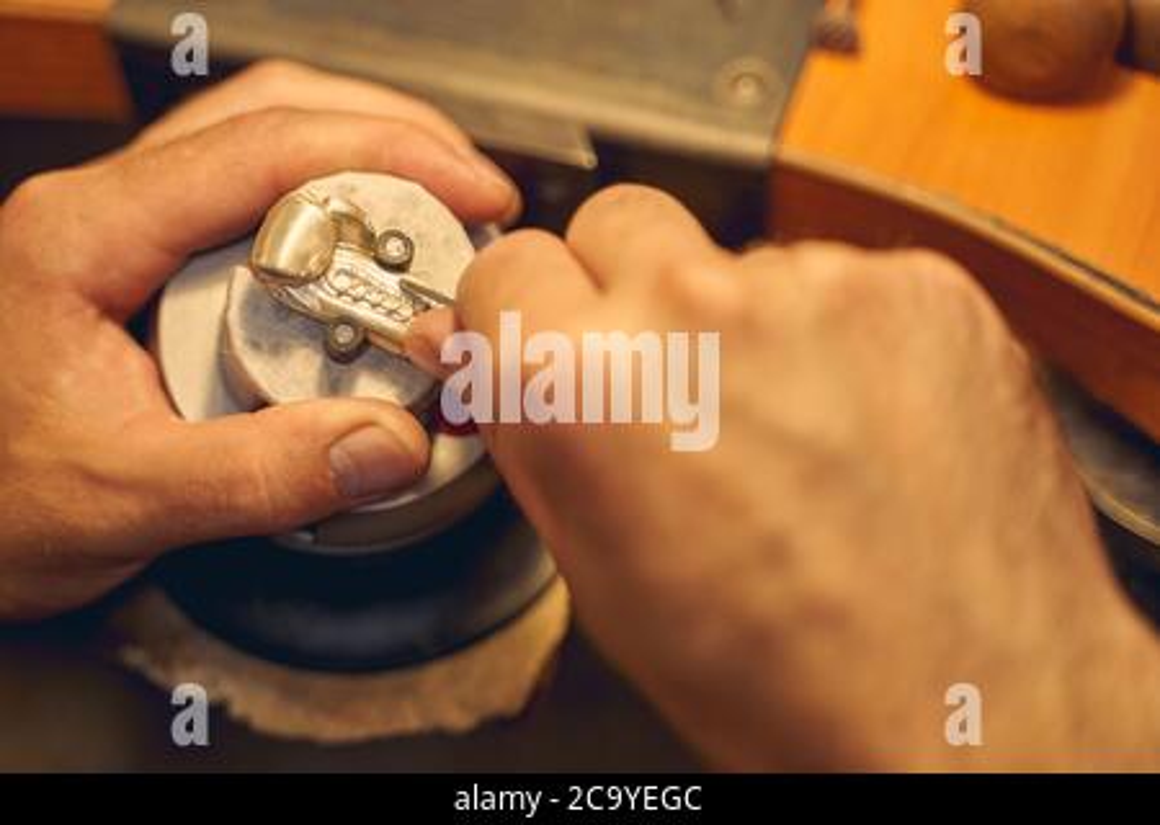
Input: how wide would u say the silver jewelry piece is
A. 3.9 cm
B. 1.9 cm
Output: B
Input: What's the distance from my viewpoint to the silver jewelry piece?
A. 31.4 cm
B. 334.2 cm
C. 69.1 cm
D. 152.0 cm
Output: A
